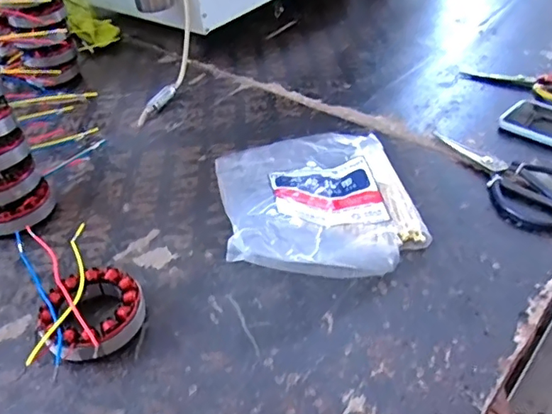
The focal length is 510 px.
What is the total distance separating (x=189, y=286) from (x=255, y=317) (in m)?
0.077

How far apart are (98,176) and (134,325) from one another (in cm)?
25.7

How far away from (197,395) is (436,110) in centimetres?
49.9

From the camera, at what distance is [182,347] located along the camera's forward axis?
437 mm

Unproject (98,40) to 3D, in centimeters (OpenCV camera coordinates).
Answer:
(-32.6, -30.8, 94.1)

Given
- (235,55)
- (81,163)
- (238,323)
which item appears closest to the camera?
(238,323)

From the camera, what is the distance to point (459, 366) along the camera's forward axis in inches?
15.89

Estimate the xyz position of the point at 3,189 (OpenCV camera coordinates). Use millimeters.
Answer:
(-292, -19, 549)

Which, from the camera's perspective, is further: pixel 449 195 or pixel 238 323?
pixel 449 195

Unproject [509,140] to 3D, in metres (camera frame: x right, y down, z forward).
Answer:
(0.296, -0.085, 0.647)

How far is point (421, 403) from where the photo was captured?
0.385 meters

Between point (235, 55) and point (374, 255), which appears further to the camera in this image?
point (235, 55)

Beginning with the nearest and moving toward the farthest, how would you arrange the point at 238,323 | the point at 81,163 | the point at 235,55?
the point at 238,323, the point at 81,163, the point at 235,55

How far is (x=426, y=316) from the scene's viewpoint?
0.446 m

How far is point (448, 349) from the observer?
0.418 metres

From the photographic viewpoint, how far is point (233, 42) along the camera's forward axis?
925 millimetres

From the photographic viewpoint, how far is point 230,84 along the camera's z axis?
0.807 m

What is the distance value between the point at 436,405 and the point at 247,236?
0.661ft

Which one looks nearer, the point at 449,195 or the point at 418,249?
the point at 418,249

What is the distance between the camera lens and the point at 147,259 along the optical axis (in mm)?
525

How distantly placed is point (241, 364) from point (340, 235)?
0.157 m

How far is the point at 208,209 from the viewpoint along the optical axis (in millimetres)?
578

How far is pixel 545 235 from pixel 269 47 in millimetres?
582
